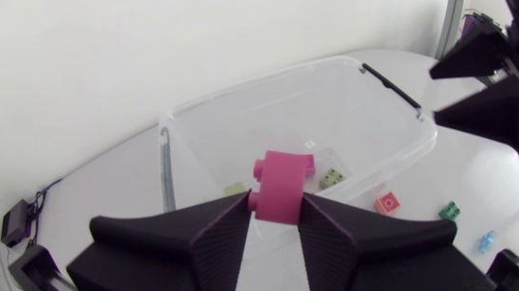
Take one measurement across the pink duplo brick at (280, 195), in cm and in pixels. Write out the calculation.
Real span: about 3.4 cm
Edges: (276, 222), (287, 152)
Span in the image = sqrt((287 - 276)^2 + (222 - 152)^2) = 71 px
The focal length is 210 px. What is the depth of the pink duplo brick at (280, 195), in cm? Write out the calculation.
Distance = focal length * real span / span in the image = 210 * 3.4 / 71 = 10.1 cm
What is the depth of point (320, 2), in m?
0.516
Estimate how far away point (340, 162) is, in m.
0.379
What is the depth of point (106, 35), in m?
0.308
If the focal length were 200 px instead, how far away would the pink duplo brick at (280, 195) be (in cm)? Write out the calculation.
Distance = focal length * real span / span in the image = 200 * 3.4 / 71 = 9.6 cm
